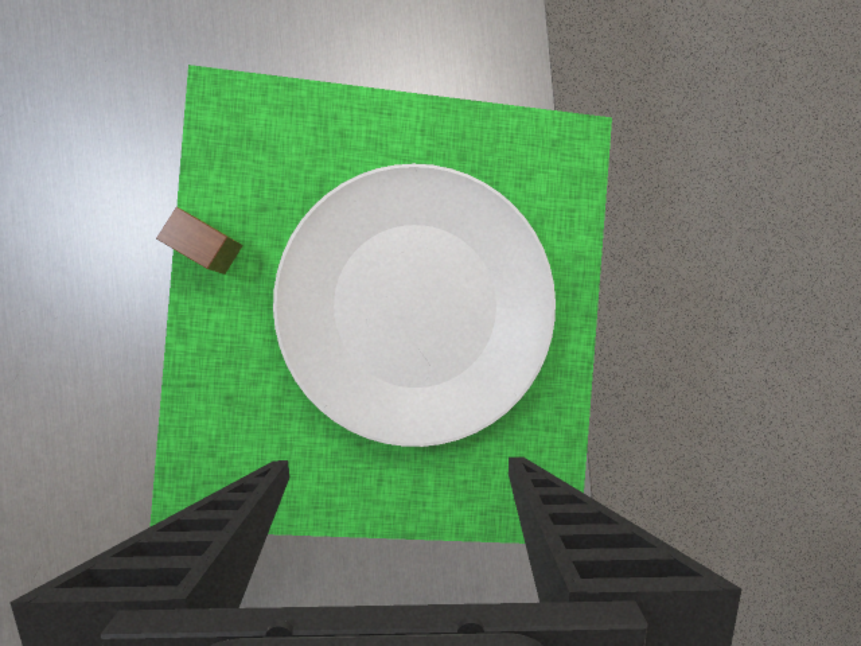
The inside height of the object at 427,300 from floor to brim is 27 mm.
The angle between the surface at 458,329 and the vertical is 90°.
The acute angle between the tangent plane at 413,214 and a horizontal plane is 26°.
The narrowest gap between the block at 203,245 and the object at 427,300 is 43 mm.
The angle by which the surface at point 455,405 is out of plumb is 61°.
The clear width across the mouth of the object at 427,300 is 242 mm.
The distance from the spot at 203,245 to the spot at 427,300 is 194 mm.
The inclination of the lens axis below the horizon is 85°.
